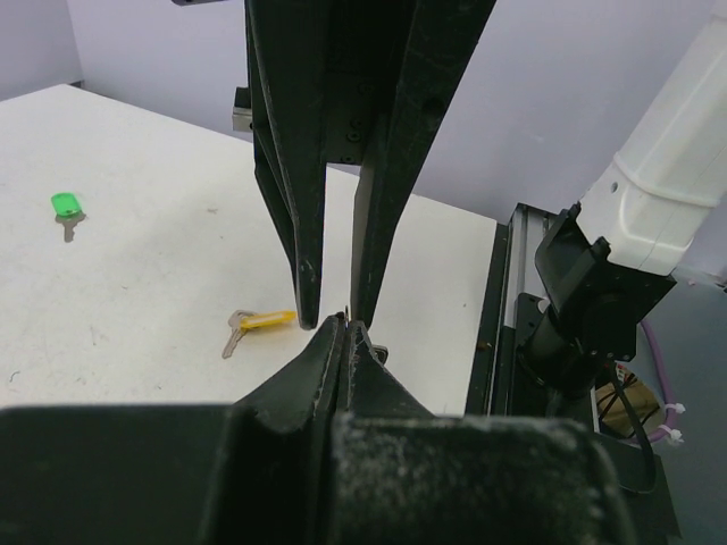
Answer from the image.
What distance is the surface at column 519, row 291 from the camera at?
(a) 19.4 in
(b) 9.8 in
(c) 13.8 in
(a)

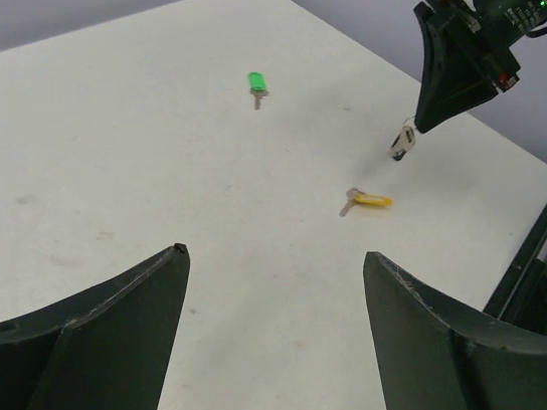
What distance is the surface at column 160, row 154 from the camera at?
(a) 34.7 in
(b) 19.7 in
(b)

